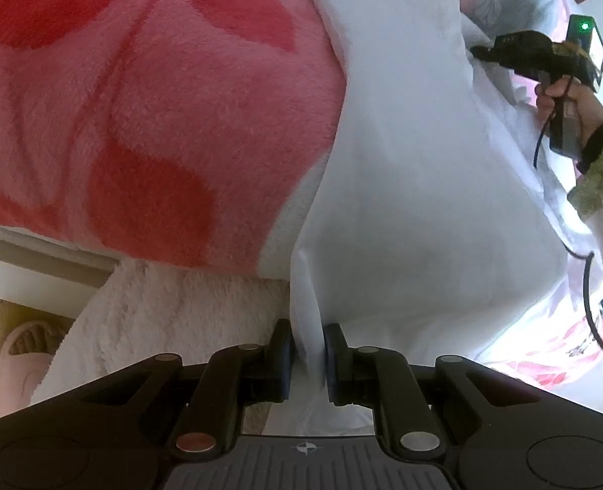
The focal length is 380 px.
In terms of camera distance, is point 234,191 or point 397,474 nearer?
point 397,474

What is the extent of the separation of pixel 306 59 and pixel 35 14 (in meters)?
0.090

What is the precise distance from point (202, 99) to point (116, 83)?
25mm

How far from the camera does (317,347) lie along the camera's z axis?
4.79 inches

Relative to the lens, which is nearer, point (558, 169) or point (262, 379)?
point (262, 379)

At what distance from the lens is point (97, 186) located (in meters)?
0.096

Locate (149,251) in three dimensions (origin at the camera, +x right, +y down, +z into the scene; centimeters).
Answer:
(-5.1, 0.2, 11.9)

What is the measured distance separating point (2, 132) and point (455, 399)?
13.4cm

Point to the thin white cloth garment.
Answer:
(408, 194)

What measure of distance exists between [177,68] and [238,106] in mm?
21

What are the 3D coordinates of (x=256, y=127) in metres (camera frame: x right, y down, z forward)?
(-0.013, -0.034, 0.106)

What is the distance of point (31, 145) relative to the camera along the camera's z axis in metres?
0.082

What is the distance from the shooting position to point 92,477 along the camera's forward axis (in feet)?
0.155

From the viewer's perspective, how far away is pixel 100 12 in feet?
0.258

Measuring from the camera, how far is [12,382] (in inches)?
11.45

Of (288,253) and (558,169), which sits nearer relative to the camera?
(288,253)

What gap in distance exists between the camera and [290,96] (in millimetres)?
110

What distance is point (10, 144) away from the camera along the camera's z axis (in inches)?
3.10
